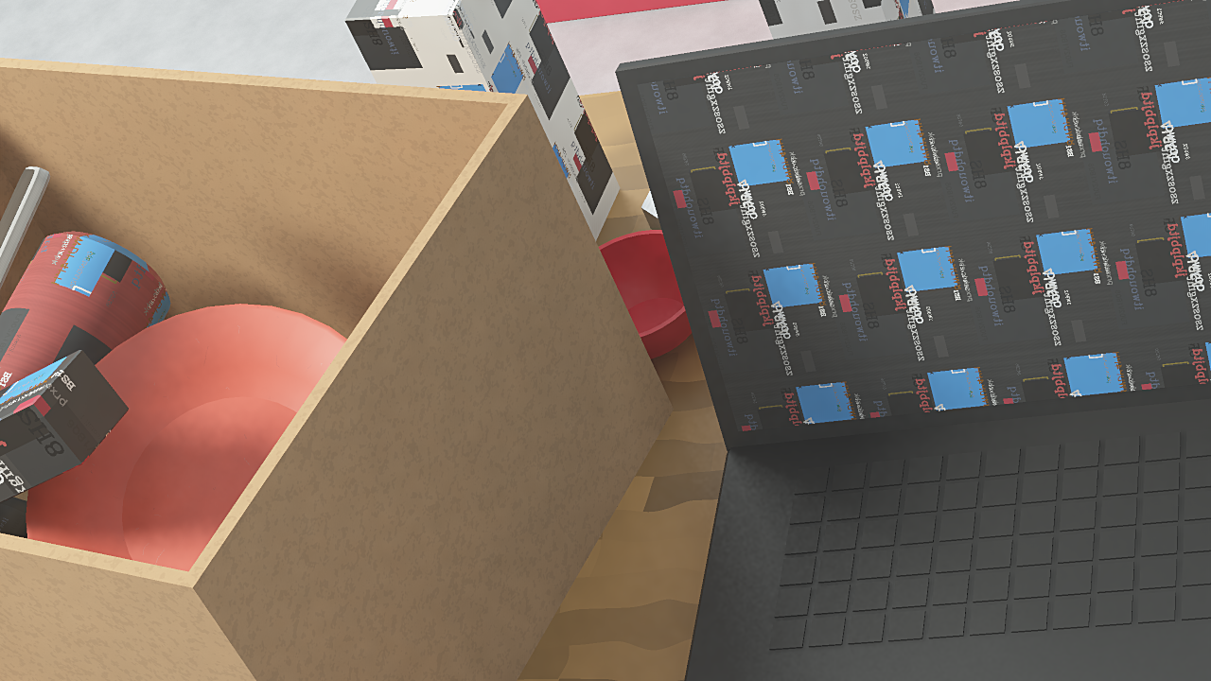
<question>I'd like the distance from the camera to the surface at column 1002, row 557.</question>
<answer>1.21 m</answer>
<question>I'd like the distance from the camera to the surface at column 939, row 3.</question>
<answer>2.97 m</answer>
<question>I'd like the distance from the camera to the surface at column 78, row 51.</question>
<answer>3.52 m</answer>
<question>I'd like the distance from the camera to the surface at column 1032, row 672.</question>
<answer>1.16 m</answer>
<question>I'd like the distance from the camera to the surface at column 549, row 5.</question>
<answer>3.18 m</answer>
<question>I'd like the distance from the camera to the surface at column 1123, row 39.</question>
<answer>1.16 m</answer>
